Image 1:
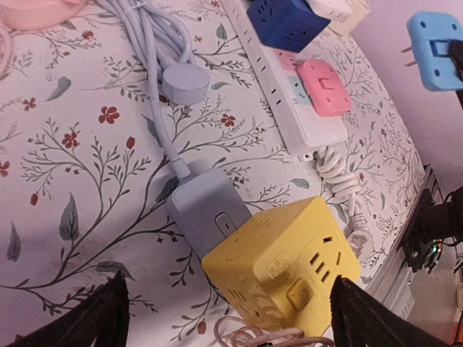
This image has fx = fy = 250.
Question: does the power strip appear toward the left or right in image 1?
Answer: right

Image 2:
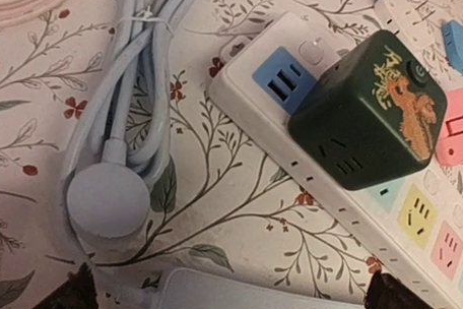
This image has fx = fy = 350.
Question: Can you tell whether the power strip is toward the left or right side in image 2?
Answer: right

